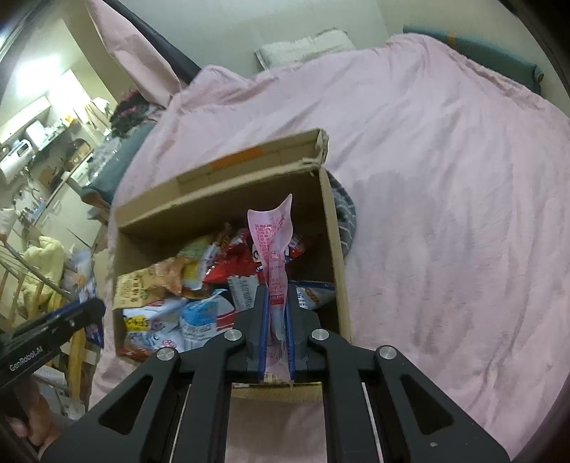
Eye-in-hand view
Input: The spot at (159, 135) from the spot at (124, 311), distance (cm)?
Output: 62.0 centimetres or so.
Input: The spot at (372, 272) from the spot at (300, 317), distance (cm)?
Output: 17.8 centimetres or so.
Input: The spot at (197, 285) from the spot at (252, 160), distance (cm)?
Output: 22.9 centimetres or so.
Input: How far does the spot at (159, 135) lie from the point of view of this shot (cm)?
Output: It's 59.7 centimetres away.
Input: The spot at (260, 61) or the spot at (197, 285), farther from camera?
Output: Looks like the spot at (260, 61).
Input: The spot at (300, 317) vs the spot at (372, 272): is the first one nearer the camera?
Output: yes
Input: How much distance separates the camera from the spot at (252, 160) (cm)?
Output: Roughly 35.3 centimetres from the viewpoint.
